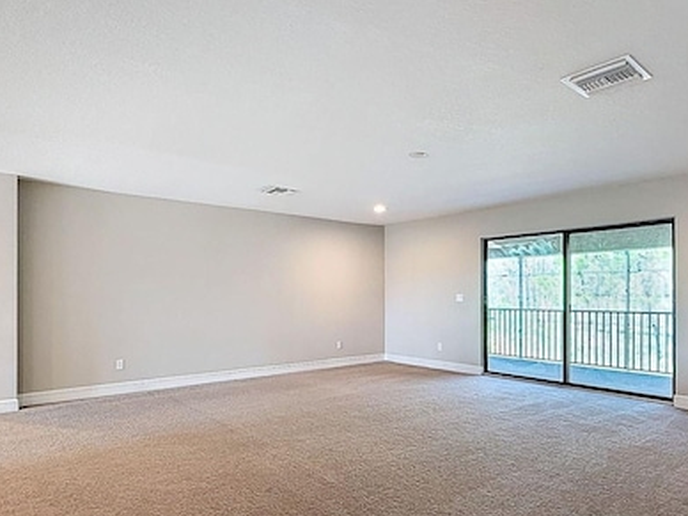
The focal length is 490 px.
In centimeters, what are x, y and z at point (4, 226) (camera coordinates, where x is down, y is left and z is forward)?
(-32, 361, 526)

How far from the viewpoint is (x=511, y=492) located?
296cm

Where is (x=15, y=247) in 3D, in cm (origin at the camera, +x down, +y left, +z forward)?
(-9, 353, 529)

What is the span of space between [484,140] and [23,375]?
18.2ft

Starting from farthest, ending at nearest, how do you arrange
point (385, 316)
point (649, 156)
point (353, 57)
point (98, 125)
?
point (385, 316), point (649, 156), point (98, 125), point (353, 57)

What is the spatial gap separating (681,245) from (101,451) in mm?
6126

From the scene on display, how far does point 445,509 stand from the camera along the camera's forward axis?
8.92ft

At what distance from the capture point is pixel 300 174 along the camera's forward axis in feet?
17.7

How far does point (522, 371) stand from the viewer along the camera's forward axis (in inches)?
290

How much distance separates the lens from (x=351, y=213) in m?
7.87

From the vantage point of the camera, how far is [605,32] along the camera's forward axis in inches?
98.7

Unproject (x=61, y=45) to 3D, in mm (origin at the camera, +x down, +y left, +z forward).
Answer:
(-1090, 1467, 2646)

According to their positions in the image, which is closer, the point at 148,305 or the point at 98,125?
the point at 98,125

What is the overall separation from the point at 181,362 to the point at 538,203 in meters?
5.43

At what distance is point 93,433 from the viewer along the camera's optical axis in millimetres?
4325

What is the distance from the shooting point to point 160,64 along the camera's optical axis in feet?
9.42

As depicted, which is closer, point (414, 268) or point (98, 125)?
point (98, 125)

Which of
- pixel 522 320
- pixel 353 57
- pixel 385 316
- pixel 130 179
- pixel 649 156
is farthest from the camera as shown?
pixel 385 316

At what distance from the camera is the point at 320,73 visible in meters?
2.97

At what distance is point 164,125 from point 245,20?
173 centimetres

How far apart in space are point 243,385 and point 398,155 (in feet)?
12.7

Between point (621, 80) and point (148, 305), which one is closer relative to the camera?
point (621, 80)

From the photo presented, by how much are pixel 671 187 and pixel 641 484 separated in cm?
376
